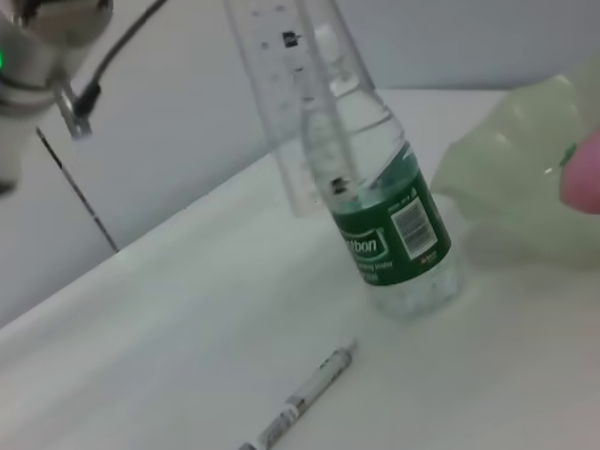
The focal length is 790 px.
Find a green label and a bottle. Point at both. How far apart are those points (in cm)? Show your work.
Green label: pixel (396, 238), depth ≈ 45.8 cm
Bottle: pixel (384, 212), depth ≈ 45.2 cm
Difference in the image plane ≈ 1.7 cm
Depth difference = 45.8 − 45.2 = 0.6 cm
Distance = √(difference in the image plane² + depth difference²) = √(1.7² + 0.6²) = 1.8 cm
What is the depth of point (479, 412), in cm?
38.9
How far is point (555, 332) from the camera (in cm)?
41.4
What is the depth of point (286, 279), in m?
0.62
